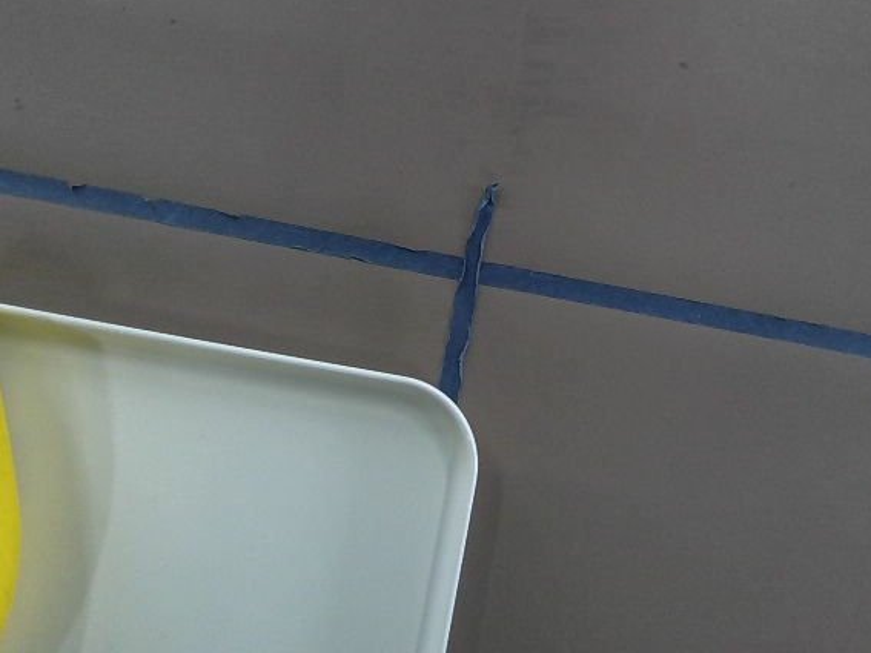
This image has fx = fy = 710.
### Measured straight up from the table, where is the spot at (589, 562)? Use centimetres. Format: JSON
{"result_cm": 0.0}

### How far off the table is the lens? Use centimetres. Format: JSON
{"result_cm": 29.9}

